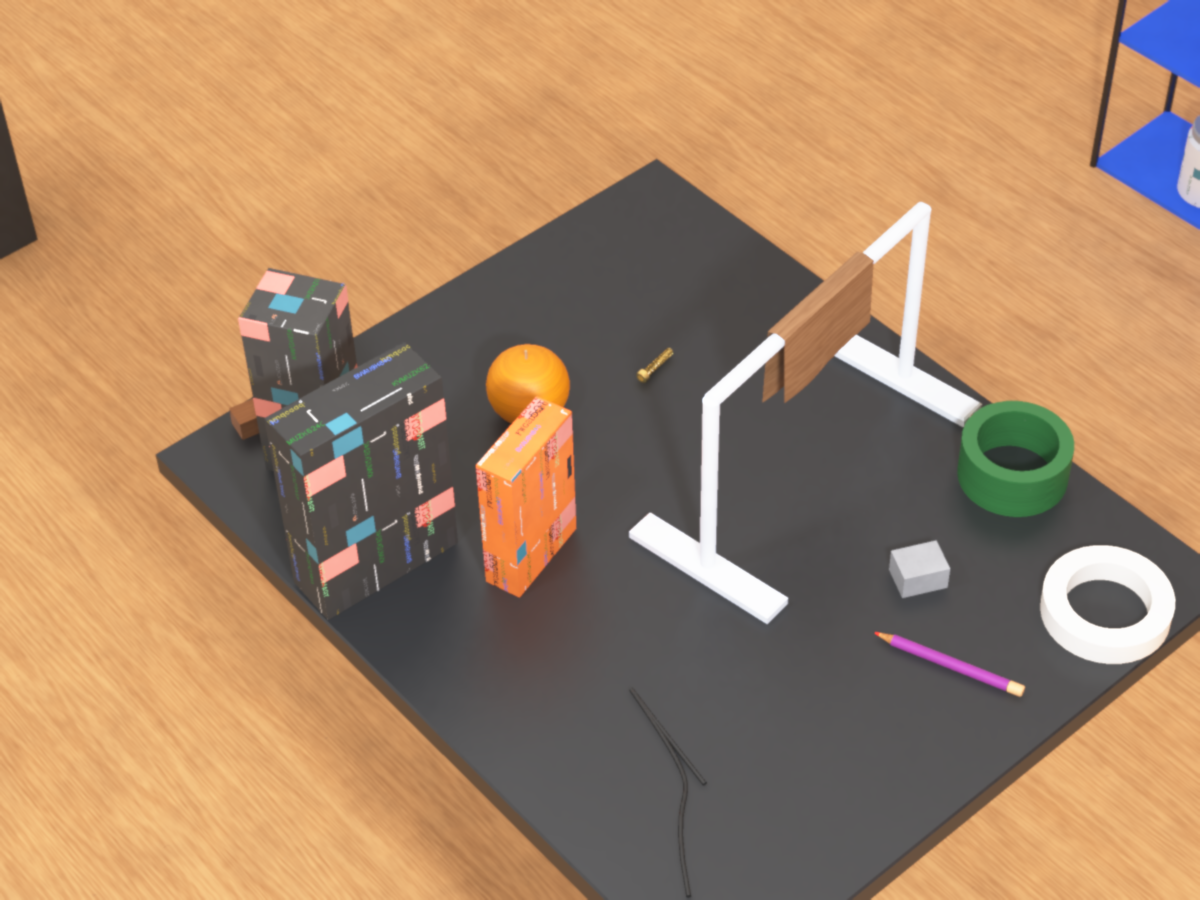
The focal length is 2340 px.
[INFO] point-to-point distance the point at (542, 501)–the box at (364, 478) (m): 0.17
[INFO] the box at (364, 478) camera distance (m): 2.02
[INFO] the pen at (953, 664) ↔ the point at (18, 847) distance (m): 1.21
[INFO] range to the point at (901, 646) (m): 2.07
[INFO] closer to camera (the point at (18, 847) vs the point at (338, 522)): point at (338, 522)
[INFO] lens-to-pen at (953, 664) distance (m): 2.05
[INFO] the point at (278, 605) distance from lens (m): 2.95
